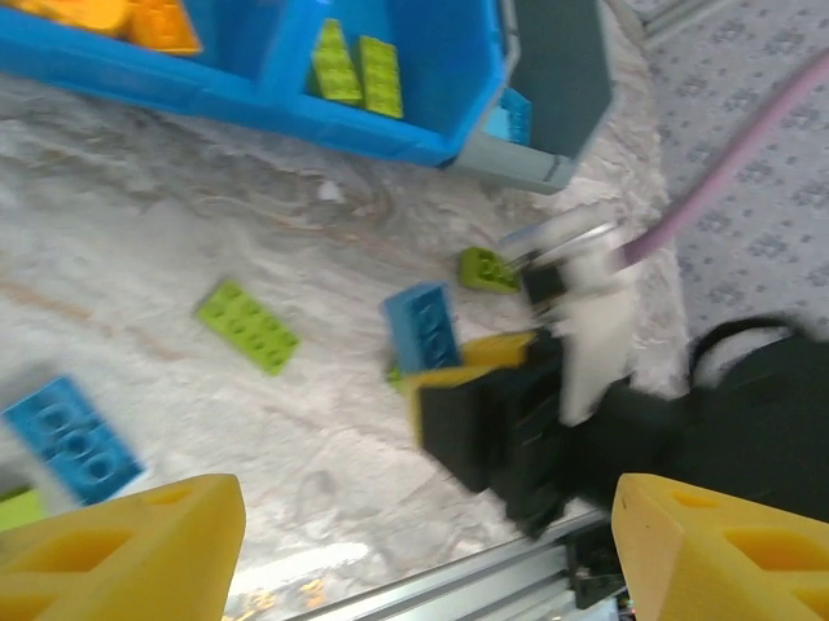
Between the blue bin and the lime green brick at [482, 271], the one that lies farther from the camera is the lime green brick.
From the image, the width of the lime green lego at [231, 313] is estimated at 3.0 centimetres.
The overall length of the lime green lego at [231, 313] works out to 6.4 centimetres.
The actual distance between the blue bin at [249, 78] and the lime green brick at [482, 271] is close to 24.0 centimetres.
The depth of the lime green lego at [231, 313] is 31.6 centimetres.
